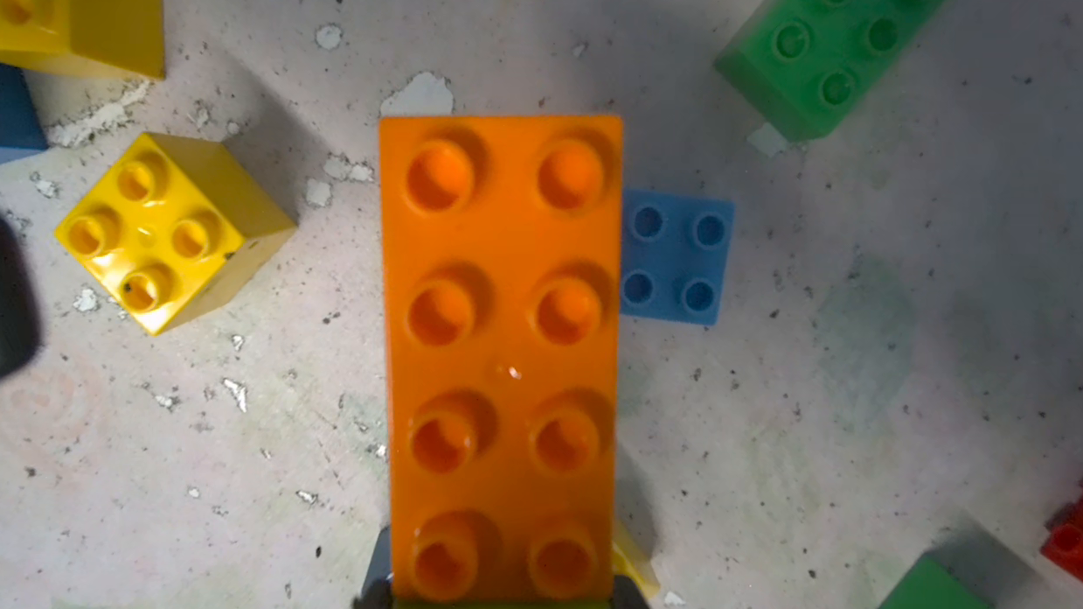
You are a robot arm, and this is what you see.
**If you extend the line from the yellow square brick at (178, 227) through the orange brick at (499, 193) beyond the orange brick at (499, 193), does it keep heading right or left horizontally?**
Right.

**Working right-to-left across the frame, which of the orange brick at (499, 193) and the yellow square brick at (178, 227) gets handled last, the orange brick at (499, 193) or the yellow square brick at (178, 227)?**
The yellow square brick.

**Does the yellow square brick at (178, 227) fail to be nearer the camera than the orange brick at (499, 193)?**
Yes.

